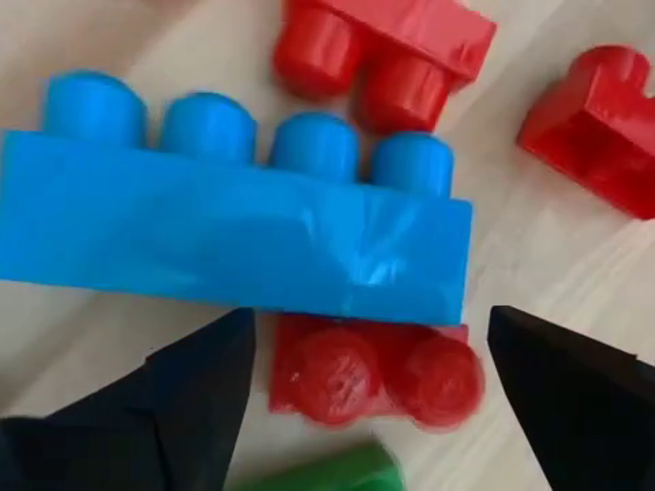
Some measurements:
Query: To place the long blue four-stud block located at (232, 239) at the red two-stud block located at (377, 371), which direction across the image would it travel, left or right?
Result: right
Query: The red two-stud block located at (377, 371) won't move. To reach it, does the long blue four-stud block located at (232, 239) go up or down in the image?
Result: down
